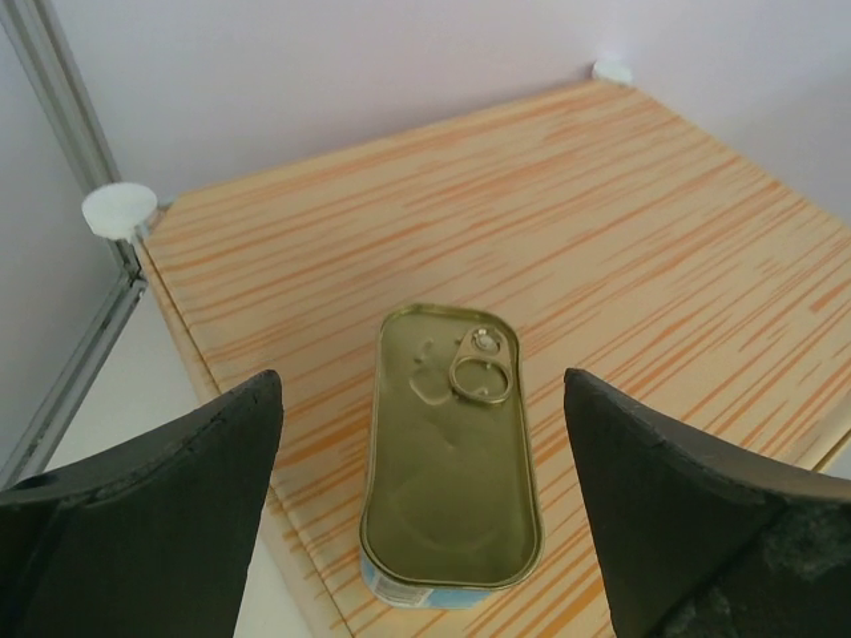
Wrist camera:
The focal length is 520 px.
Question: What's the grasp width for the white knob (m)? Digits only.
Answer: 0.038

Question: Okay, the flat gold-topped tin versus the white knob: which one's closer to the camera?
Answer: flat gold-topped tin

